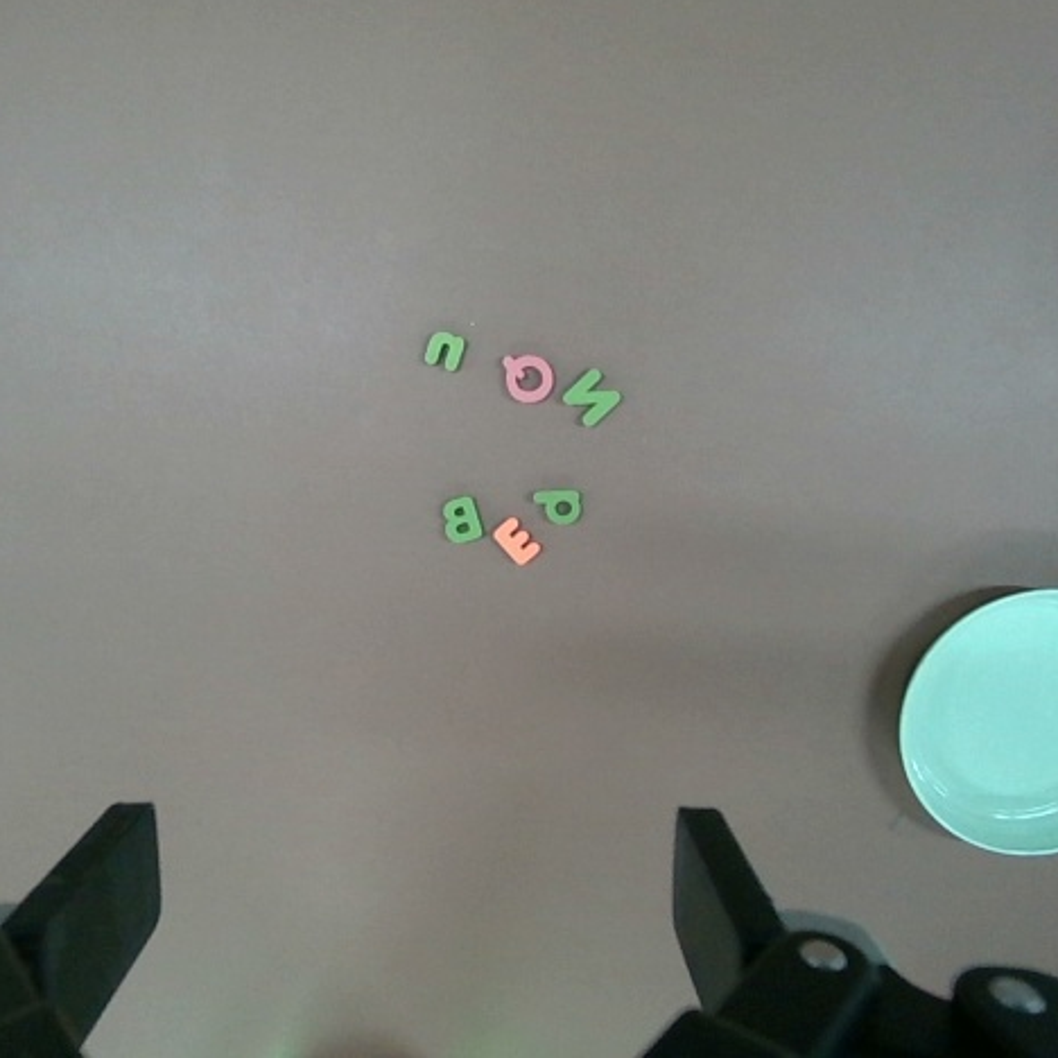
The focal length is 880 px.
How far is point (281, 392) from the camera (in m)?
0.625
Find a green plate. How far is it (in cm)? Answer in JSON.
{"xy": [1043, 706], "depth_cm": 63.9}
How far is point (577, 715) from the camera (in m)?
0.654
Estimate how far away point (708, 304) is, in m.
0.609
